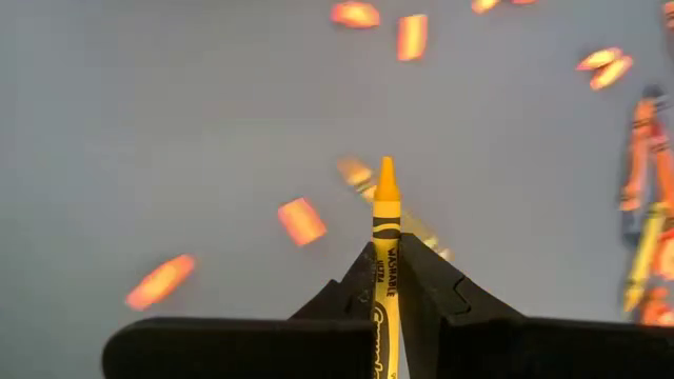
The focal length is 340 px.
Q1. After exchanging the two side halves of this picture, would the left half contain the orange stub at (166, 277)?
A1. no

Q2. In which direction, right or left, would the orange stub at (166, 277) travel across the frame if it were taken away from the middle?
A2. left

Q3. Of the yellow crayon at (390, 358) and the orange stub at (166, 277), is the yellow crayon at (390, 358) the one that isn't nearer the camera?
A3. no

Q4. If the true camera distance of the yellow crayon at (390, 358) were mistakenly recorded as the distance of the orange stub at (166, 277), would the recorded value for the orange stub at (166, 277) be too high or too low?
A4. too low

